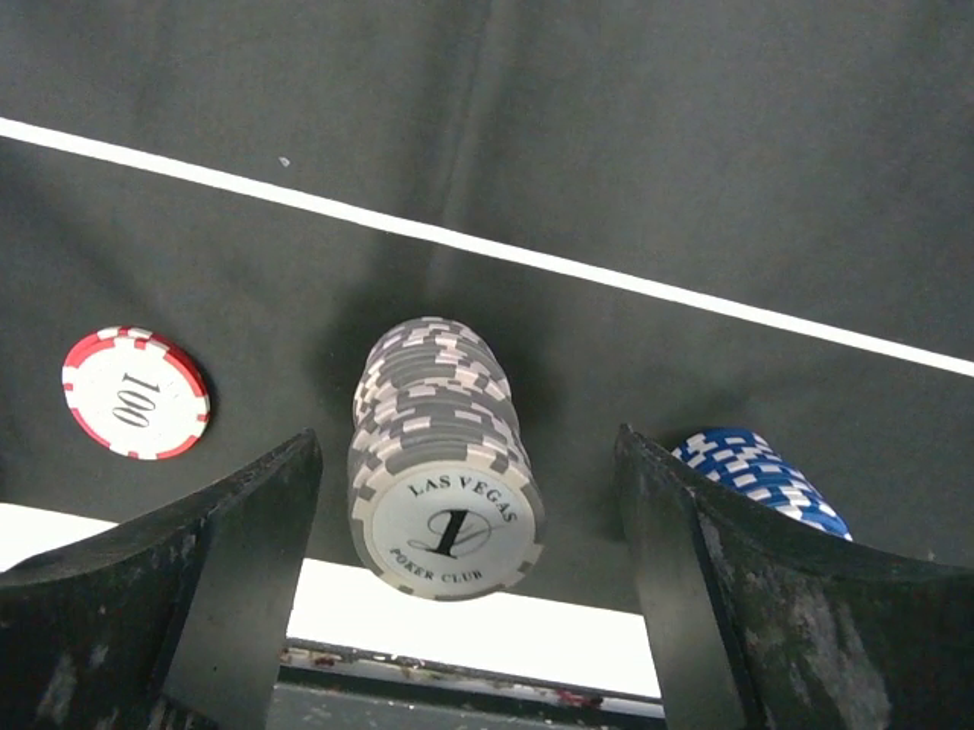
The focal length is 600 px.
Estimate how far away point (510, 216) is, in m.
0.16
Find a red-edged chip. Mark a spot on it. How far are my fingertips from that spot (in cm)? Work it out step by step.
Where the fingertips would meet: pixel (466, 447), depth ~ 14.9 cm
Red-edged chip: pixel (137, 396), depth ~ 17.3 cm
Forward = object depth - fingertip depth = 17.3 - 14.9 = 2.4 cm
Right of the fingertips ~ -9.7 cm
Down from the fingertips ~ -1.1 cm
Straight-line distance = sqrt(forward**2 + right**2 + down**2) = sqrt(2.4**2 + (-9.7)**2 + (-1.1)**2) = 10.1 cm
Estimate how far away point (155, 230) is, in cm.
15.9
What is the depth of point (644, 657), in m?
0.24
